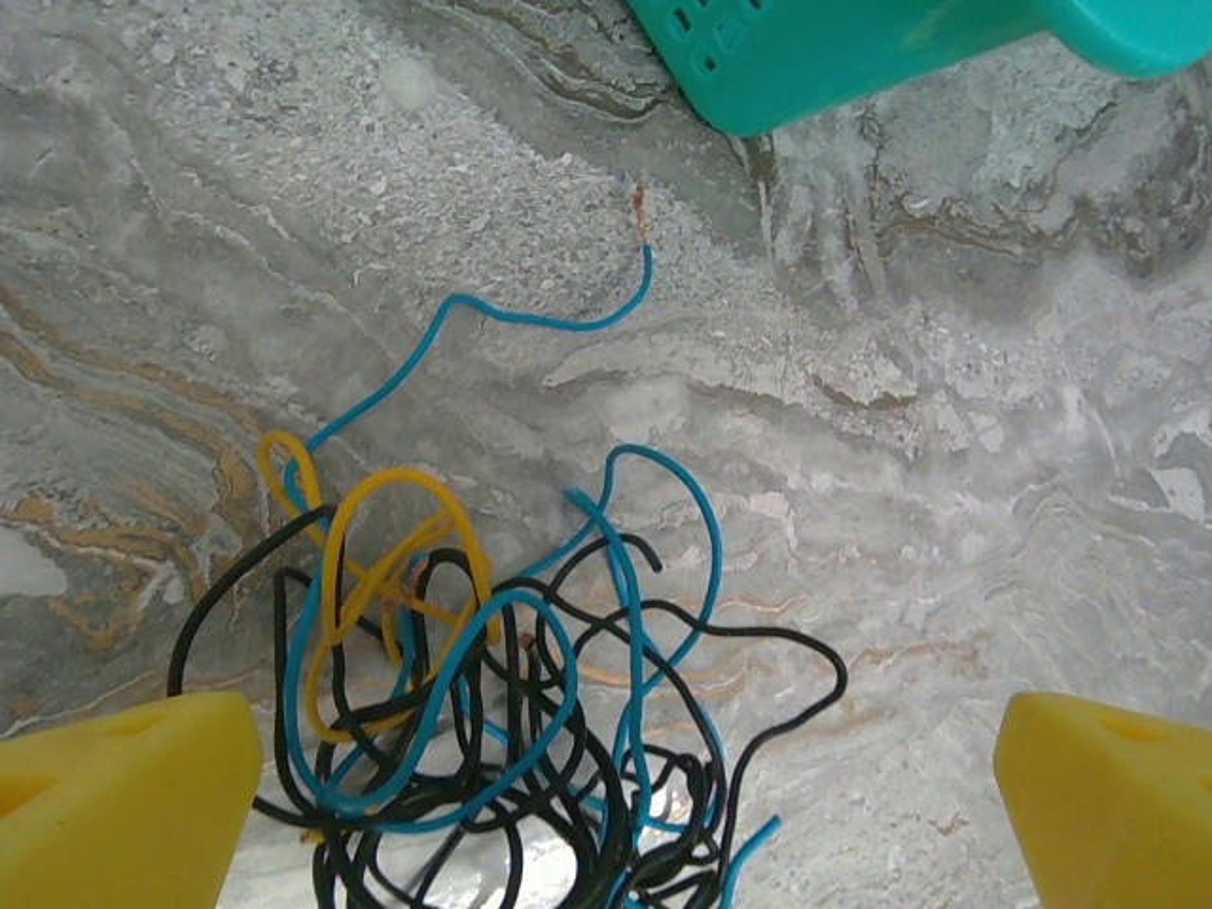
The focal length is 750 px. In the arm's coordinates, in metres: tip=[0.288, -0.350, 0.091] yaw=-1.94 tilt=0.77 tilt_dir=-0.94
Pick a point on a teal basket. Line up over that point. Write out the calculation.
Teal basket: pixel (760, 65)
Going straight down, the gripper lands at: (480, 681)
Offset right in the image ≈ 0.050 m
Offset up in the image ≈ 0.134 m
Image right, in the arm's axes = (cos(yaw), sin(yaw)) = (cos(-1.94), sin(-1.94)) = (-0.361, -0.933)
Image up, in the arm's axes = (-sin(yaw), cos(yaw)) = (0.933, -0.361)
Move = offset right * image right + offset up * image up = 0.050 * (-0.361, -0.933) + 0.134 * (0.933, -0.361) = (0.107, -0.095) m
Target = tip + move = (0.288, -0.350) + (0.107, -0.095) = (0.395, -0.445) m
Distance to move = sqrt(0.107^2 + (-0.095)^2) = 0.143 m
Already lined up (within 0.02 m)? 0.143 >= 0.02, so no
